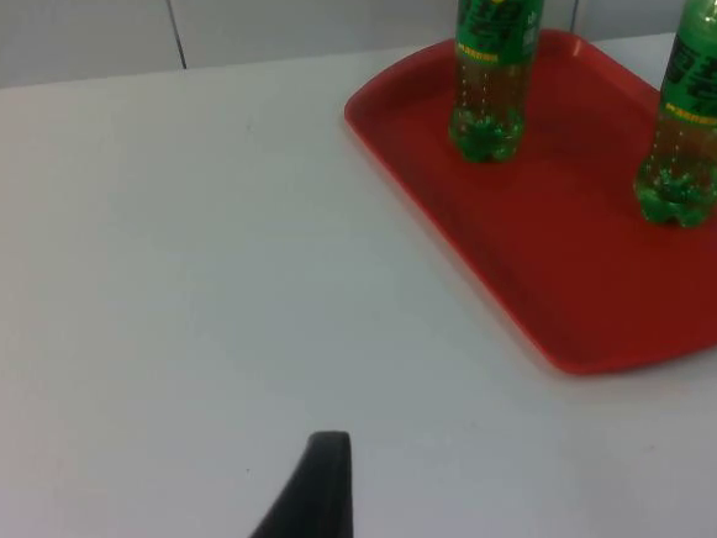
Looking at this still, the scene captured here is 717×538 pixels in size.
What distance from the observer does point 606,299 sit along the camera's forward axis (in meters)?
0.527

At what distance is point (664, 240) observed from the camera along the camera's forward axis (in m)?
0.565

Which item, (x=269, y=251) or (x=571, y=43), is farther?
(x=571, y=43)

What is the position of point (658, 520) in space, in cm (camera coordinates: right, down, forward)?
(16.4, 13.8, 42.0)

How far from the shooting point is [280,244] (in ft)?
1.899

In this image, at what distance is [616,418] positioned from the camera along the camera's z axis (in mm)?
464

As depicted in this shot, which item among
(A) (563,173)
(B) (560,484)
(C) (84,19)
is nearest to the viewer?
(B) (560,484)

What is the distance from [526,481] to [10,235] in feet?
1.406

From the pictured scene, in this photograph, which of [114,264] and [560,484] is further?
[114,264]

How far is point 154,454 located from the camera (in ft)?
1.502

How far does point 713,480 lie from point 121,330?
0.385 meters

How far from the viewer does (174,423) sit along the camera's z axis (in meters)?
0.472

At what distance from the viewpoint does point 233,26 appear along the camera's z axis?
728 mm

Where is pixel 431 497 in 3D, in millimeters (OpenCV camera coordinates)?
(41, 130, 432)

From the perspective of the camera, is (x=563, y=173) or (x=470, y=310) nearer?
(x=470, y=310)

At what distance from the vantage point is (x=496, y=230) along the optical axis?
1.895 ft

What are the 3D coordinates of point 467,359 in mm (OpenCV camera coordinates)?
(71, 60, 498)

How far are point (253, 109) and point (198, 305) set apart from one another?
9.50 inches

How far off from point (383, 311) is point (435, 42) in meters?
0.359

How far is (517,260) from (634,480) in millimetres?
178

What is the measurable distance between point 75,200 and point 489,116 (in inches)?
13.49

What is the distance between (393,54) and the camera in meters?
0.762

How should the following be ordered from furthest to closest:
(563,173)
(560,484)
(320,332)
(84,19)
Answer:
(84,19), (563,173), (320,332), (560,484)
